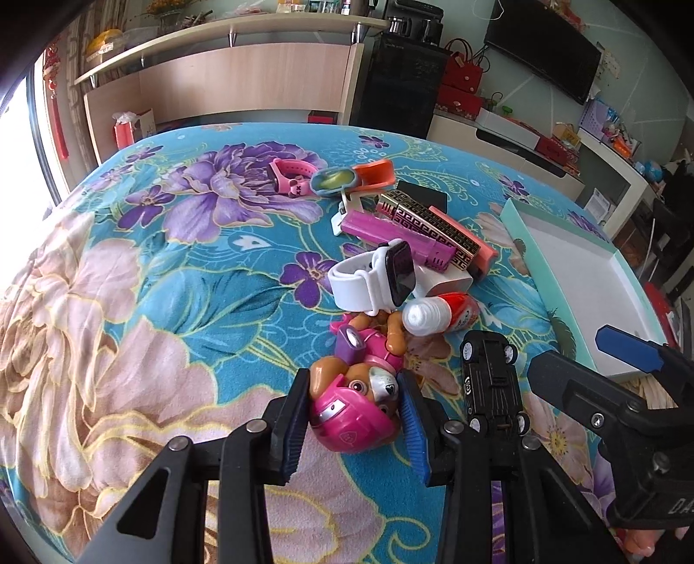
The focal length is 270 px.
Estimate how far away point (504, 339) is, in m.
0.14
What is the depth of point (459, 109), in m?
1.10
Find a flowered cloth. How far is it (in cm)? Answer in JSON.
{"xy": [174, 300], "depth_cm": 14.6}
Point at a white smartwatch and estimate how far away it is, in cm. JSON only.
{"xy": [372, 280], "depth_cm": 12.5}
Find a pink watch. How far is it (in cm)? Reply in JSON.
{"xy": [292, 187], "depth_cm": 22.6}
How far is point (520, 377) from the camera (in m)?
0.15
